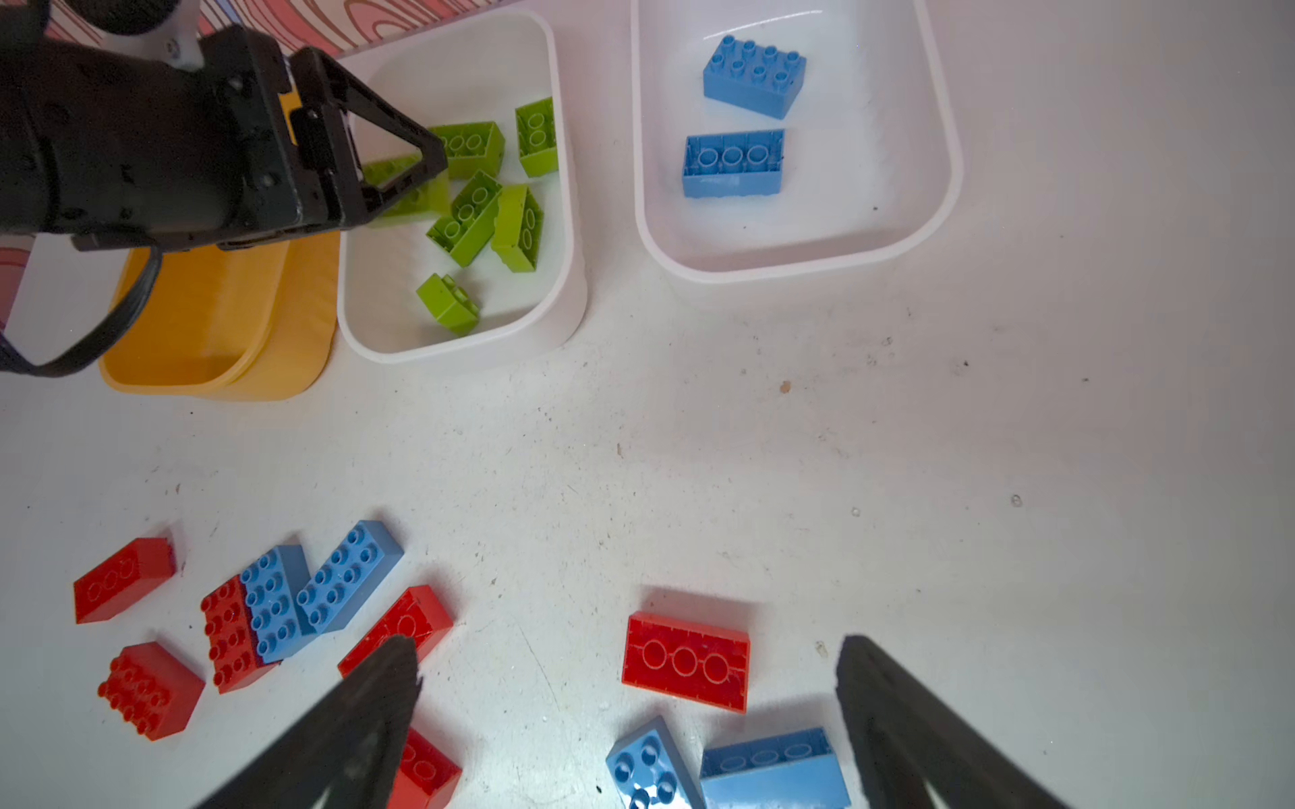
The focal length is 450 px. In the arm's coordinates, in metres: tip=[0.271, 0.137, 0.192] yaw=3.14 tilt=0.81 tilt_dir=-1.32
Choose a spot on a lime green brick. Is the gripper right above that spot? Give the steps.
Lime green brick: at (519, 226)
Going straight down, the gripper lands at: (700, 592)
Offset right in the image ≈ -0.107 m
Offset up in the image ≈ 0.224 m
Image right, in the arm's axes = (cos(yaw), sin(yaw)) = (cos(3.14), sin(3.14)) = (-1.000, 0.002)
Image up, in the arm's axes = (-sin(yaw), cos(yaw)) = (-0.002, -1.000)
Move = offset right · image right + offset up · image up = -0.107 · (-1.000, 0.002) + 0.224 · (-0.002, -1.000) = (0.107, -0.224) m
New position = tip + move = (0.271, 0.137) + (0.107, -0.224) = (0.378, -0.087) m
Distance to move = √(0.107² + (-0.224)²) = 0.248 m
Lined up (within 0.02 m)? 0.248 ≥ 0.02, so no
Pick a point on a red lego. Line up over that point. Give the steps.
Red lego: at (708, 655)
Going straight down, the gripper lands at: (700, 592)
Offset right in the image ≈ 0.005 m
Offset up in the image ≈ -0.027 m
Image right, in the arm's axes = (cos(yaw), sin(yaw)) = (cos(3.14), sin(3.14)) = (-1.000, 0.002)
Image up, in the arm's axes = (-sin(yaw), cos(yaw)) = (-0.002, -1.000)
Move = offset right · image right + offset up · image up = 0.005 · (-1.000, 0.002) + (-0.027) · (-0.002, -1.000) = (-0.005, 0.027) m
New position = tip + move = (0.271, 0.137) + (-0.005, 0.027) = (0.266, 0.164) m
Distance to move = √((-0.005)² + 0.027²) = 0.027 m
Already lined up (within 0.02 m)? 0.027 ≥ 0.02, so no
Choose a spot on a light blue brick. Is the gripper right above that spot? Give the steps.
Light blue brick: at (784, 770)
Going straight down, the gripper lands at: (700, 592)
Offset right in the image ≈ 0.037 m
Offset up in the image ≈ -0.069 m
Image right, in the arm's axes = (cos(yaw), sin(yaw)) = (cos(3.14), sin(3.14)) = (-1.000, 0.002)
Image up, in the arm's axes = (-sin(yaw), cos(yaw)) = (-0.002, -1.000)
Move = offset right · image right + offset up · image up = 0.037 · (-1.000, 0.002) + (-0.069) · (-0.002, -1.000) = (-0.037, 0.069) m
New position = tip + move = (0.271, 0.137) + (-0.037, 0.069) = (0.234, 0.206) m
Distance to move = √((-0.037)² + 0.069²) = 0.078 m
Lined up (within 0.02 m)? 0.078 ≥ 0.02, so no
